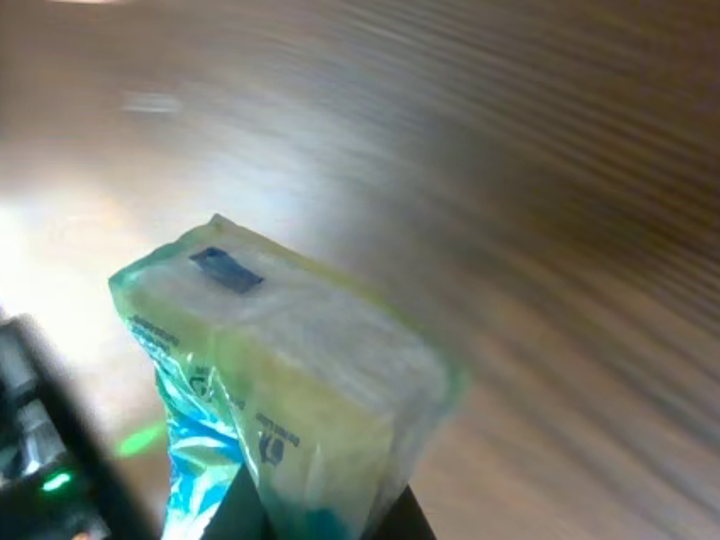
true distance the point at 129,153 to the point at 466,503: 0.146 metres.
depth reading for the point at 104,26: 0.162 metres.
the point at 161,344 or the point at 466,503 in front: The point at 161,344.
the point at 492,215 camera distance: 0.097 metres.
